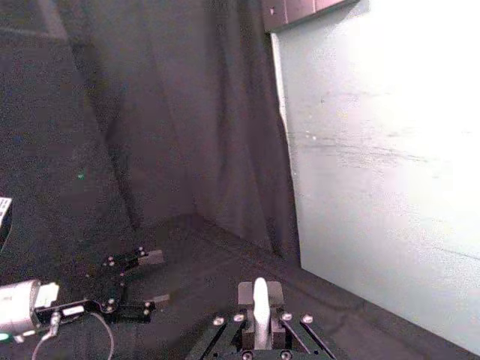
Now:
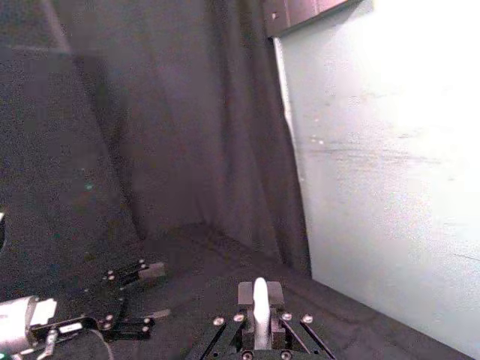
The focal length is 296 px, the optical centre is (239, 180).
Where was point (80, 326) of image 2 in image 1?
[82, 309]
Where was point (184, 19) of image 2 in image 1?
[182, 10]
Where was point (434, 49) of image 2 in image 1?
[426, 52]
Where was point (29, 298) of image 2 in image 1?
[32, 282]
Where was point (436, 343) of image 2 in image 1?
[417, 328]
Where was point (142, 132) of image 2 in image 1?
[138, 122]
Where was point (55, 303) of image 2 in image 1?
[57, 287]
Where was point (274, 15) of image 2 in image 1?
[272, 10]
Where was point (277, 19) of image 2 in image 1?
[275, 14]
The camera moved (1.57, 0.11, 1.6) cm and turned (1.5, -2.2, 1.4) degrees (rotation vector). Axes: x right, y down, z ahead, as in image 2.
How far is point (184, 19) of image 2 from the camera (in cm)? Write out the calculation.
Match in image 1: (182, 10)
Lens distortion: small
Corrected for the turn = (182, 10) rotated by (-1.5, 2.2, -1.4) degrees = (190, 23)
Parallax in x = 190 - 184 = 6 px, too small to triangulate
Depth ≈ 76.0 cm
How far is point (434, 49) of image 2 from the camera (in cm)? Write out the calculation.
Match in image 1: (426, 52)
Lens distortion: small
Corrected for the turn = (426, 52) rotated by (-1.5, 2.2, -1.4) degrees = (437, 53)
Parallax in y = 53 - 49 = 4 px, too small to triangulate
Depth ≈ 53.3 cm
